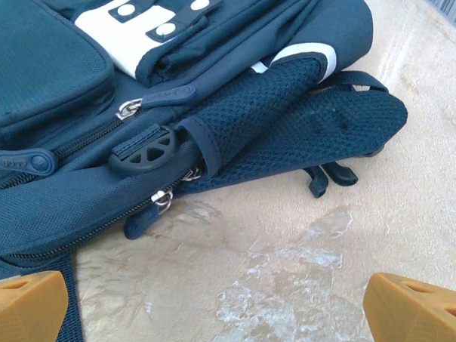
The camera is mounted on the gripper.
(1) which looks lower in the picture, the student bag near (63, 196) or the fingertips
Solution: The fingertips
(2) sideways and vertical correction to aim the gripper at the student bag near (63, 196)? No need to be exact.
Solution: Left by 66 mm, up by 8 mm
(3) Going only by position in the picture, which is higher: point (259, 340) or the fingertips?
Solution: The fingertips
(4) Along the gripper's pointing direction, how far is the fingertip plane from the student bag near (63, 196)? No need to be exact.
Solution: 43 mm
